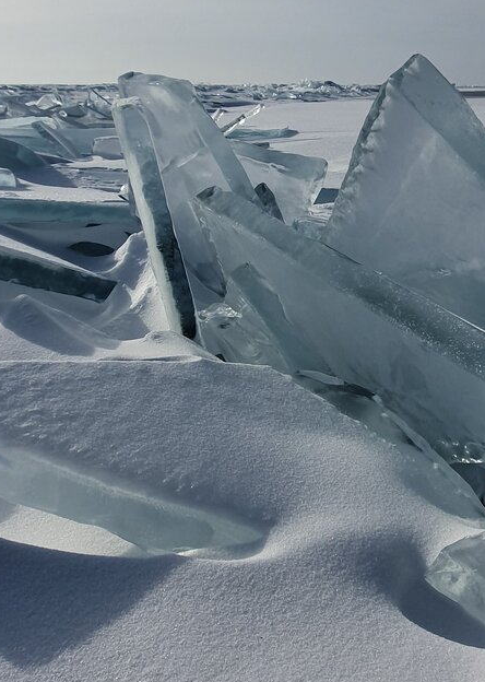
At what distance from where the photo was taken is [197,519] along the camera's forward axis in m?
0.76

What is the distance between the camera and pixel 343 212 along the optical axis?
1.17 m

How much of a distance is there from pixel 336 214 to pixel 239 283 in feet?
0.62

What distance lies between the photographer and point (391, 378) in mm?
962

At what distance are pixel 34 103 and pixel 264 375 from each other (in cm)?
891

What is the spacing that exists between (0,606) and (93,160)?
407 cm

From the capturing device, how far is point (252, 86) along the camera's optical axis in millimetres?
23807

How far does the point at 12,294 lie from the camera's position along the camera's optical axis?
1.55 m

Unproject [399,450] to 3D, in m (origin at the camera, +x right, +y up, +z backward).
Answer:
(0.17, -0.12, -0.89)

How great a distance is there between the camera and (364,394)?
0.98m

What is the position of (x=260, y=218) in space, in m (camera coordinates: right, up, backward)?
(0.02, 0.17, -1.10)

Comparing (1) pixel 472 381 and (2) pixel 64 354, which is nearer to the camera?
(1) pixel 472 381

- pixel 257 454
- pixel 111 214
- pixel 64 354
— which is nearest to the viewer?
pixel 257 454

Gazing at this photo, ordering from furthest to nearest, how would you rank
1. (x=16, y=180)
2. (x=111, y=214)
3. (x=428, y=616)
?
(x=16, y=180) > (x=111, y=214) > (x=428, y=616)

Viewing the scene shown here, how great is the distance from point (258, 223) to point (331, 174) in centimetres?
270

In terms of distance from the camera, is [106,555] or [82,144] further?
[82,144]

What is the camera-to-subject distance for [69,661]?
61 cm

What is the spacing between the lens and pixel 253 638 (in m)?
0.63

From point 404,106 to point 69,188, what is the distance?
2209 millimetres

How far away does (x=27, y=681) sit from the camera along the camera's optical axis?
1.95ft

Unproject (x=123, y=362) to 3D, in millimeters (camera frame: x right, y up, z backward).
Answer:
(-142, -23, -982)

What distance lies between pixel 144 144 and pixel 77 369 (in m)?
0.65

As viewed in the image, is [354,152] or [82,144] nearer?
[354,152]
